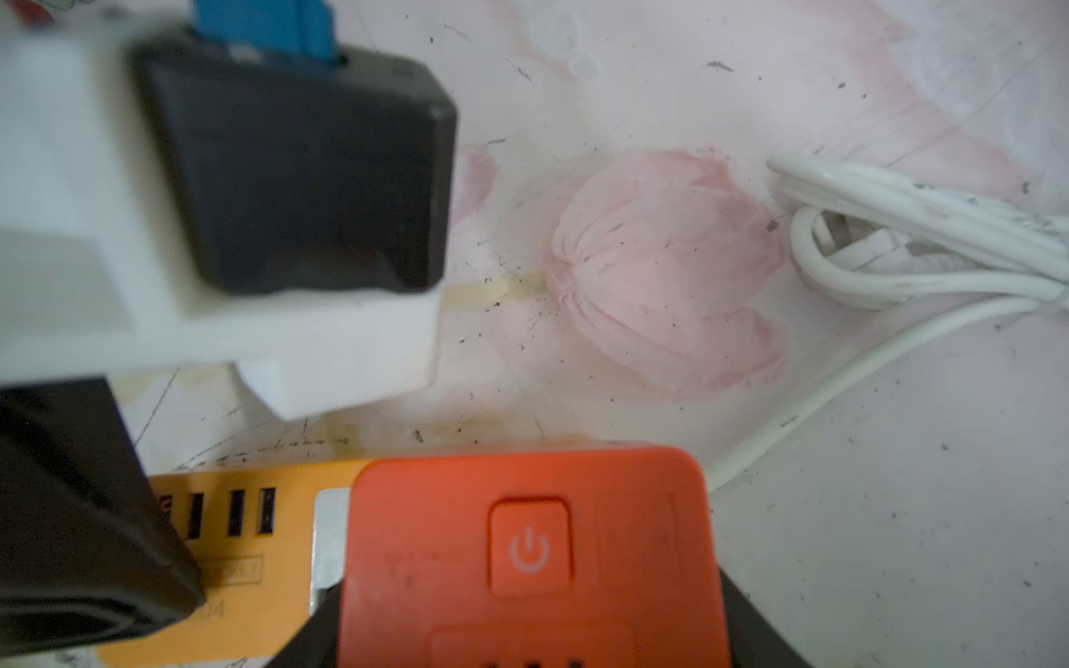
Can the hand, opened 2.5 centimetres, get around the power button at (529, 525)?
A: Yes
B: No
A
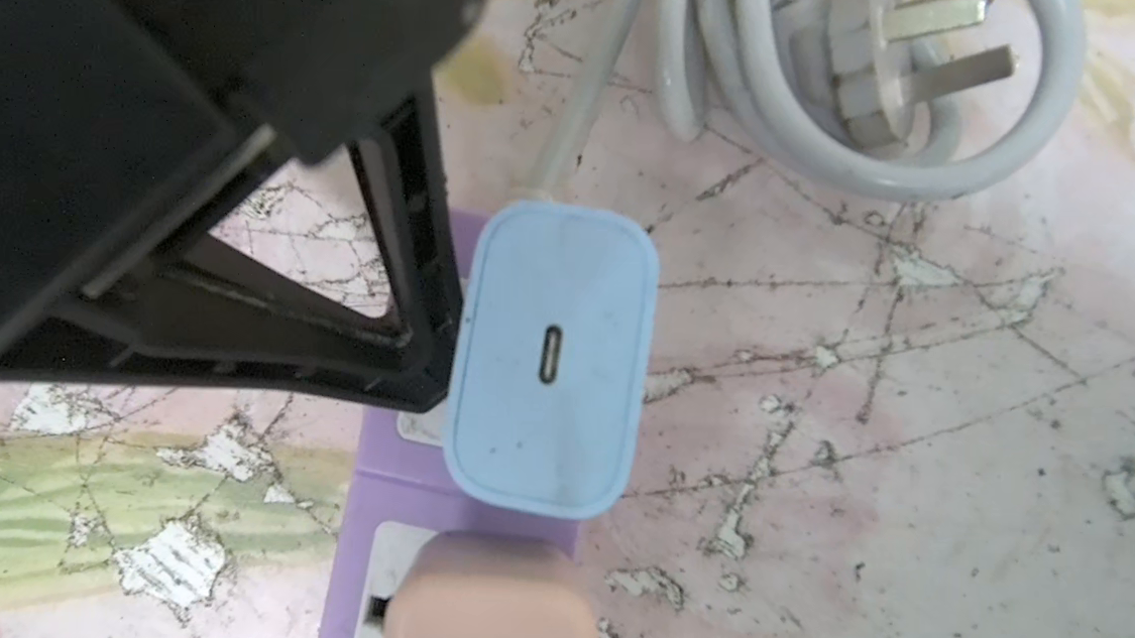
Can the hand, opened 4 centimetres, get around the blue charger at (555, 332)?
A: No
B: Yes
B
